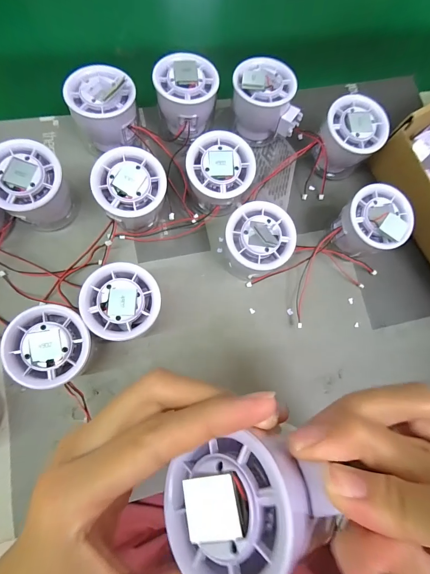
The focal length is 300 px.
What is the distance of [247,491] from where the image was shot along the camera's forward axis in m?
0.106

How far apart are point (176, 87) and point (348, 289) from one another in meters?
0.247

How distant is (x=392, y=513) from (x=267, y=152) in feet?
1.007

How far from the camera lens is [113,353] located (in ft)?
0.863

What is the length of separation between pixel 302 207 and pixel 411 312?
0.155m

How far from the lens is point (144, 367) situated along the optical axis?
0.864ft

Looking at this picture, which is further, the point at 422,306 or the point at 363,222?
the point at 422,306

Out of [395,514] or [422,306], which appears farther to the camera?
[422,306]

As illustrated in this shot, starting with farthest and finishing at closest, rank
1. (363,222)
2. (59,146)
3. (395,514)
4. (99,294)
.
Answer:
(59,146) → (363,222) → (99,294) → (395,514)

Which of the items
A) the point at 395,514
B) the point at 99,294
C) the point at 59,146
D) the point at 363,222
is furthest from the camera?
the point at 59,146

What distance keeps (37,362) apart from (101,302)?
60mm

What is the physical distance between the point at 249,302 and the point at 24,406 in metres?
0.222

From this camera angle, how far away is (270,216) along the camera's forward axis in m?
0.250

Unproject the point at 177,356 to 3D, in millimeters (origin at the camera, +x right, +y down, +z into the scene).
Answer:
(-35, 63, 271)

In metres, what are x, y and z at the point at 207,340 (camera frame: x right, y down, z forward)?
(-0.007, 0.050, 0.277)

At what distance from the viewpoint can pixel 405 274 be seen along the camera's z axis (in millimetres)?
308

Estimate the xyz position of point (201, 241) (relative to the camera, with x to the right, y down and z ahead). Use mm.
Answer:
(-13, -44, 292)

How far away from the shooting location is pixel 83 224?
0.277 meters

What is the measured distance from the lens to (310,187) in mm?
312

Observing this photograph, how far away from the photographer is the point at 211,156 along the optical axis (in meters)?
0.247

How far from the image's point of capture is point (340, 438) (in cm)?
10.8

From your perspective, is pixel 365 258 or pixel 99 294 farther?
pixel 365 258

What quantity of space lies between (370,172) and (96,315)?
306 millimetres
